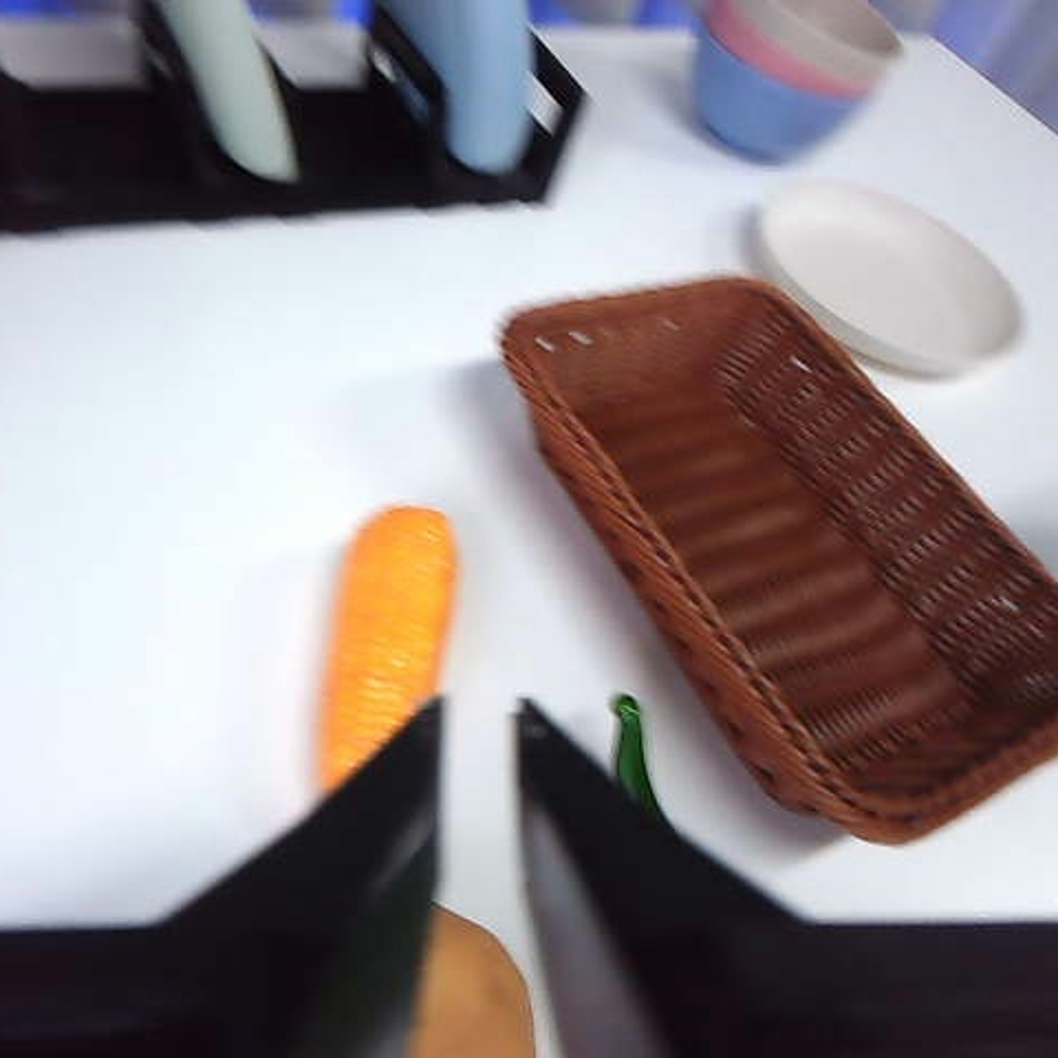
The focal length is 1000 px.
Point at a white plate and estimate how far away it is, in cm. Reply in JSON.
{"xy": [882, 270], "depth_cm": 72.9}
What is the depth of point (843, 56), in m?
0.719
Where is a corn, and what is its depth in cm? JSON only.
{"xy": [386, 640], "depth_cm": 37.2}
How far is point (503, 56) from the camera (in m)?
0.548
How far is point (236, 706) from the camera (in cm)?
39.6
